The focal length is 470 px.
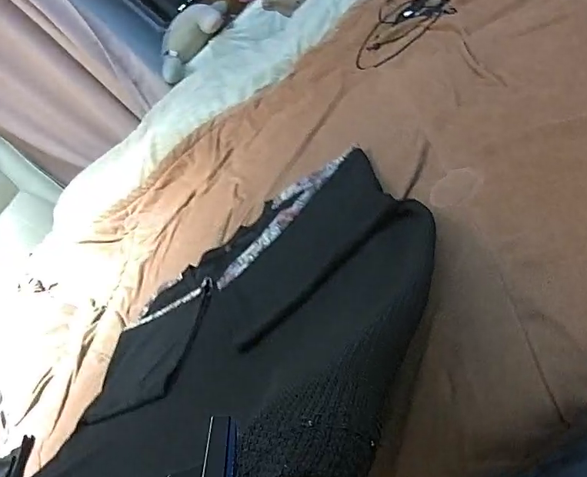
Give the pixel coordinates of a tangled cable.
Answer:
(414,11)

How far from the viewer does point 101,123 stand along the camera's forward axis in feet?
5.810

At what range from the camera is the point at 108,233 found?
1255 mm

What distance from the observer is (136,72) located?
5.475 feet

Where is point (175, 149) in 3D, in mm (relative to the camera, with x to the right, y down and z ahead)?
(-287, -226, 1171)

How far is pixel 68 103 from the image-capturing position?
5.649ft

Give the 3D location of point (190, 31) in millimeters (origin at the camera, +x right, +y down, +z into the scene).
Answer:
(-366, -791, 1689)

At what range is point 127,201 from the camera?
1.246 meters

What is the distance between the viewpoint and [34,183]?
182.1cm

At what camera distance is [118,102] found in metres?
1.726

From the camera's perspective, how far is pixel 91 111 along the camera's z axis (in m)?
1.732
